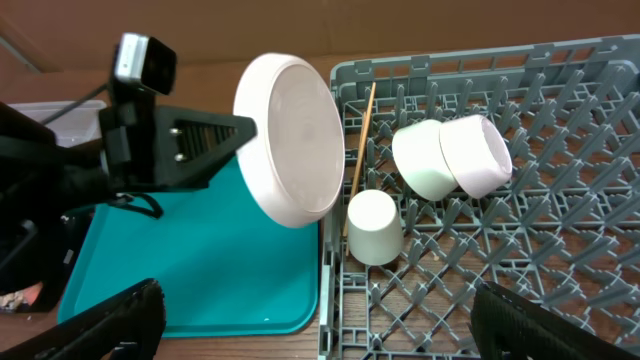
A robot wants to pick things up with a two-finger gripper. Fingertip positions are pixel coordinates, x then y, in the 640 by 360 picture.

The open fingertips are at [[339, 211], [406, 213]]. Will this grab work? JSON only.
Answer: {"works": true}

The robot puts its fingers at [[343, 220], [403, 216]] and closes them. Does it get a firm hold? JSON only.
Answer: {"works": true}

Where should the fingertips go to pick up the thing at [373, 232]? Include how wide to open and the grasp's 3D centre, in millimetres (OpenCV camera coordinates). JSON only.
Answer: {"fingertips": [[339, 227], [408, 226]], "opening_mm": 84, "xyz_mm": [70, 60, 401]}

